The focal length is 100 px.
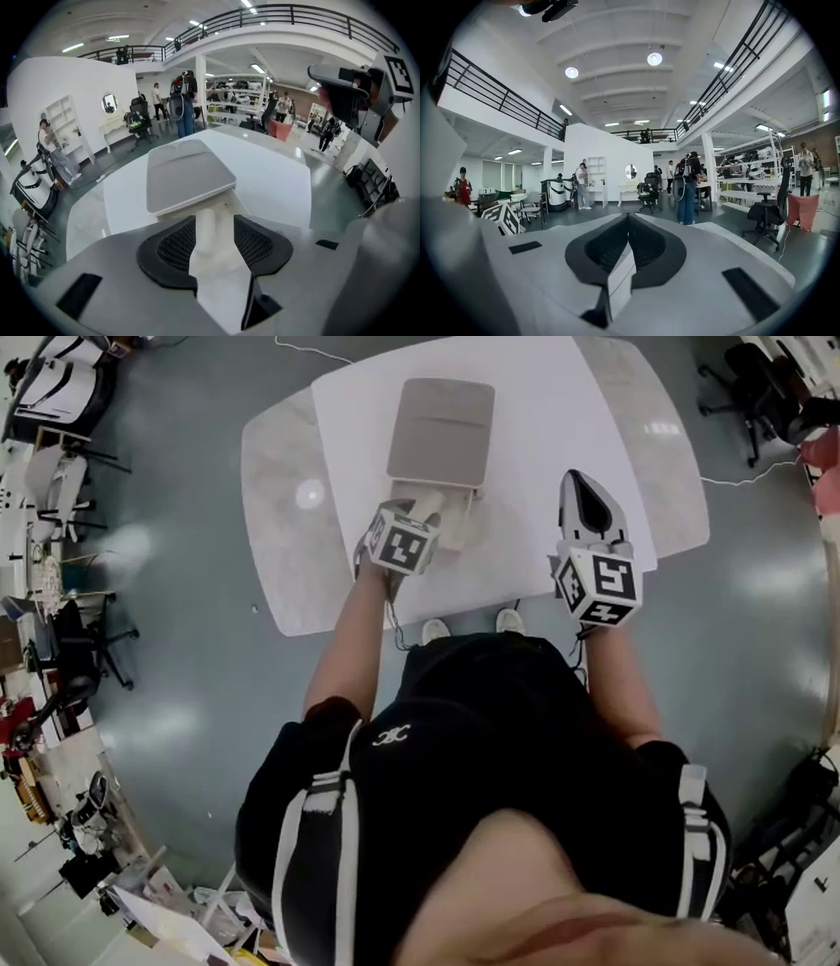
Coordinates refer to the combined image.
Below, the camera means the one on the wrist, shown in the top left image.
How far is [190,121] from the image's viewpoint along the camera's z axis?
176.7 centimetres

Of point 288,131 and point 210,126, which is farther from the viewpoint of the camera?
point 210,126

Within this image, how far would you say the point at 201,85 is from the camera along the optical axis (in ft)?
8.372

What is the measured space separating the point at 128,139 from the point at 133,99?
3.999 feet

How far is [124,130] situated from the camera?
2.217 meters

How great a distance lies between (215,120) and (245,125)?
2.428m

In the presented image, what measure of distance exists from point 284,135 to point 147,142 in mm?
3394

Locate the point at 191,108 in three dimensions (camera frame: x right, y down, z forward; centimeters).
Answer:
(-40.4, -106.9, 159.9)

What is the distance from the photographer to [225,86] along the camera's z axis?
7.458ft

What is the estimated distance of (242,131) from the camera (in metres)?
0.673

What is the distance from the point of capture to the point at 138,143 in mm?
2143

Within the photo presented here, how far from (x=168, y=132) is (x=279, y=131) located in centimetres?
292.0

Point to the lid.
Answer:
(187,174)

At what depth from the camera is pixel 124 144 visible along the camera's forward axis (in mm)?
2117

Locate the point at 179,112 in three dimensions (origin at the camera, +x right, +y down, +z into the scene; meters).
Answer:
(-0.598, -0.961, 1.551)

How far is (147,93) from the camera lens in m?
3.402
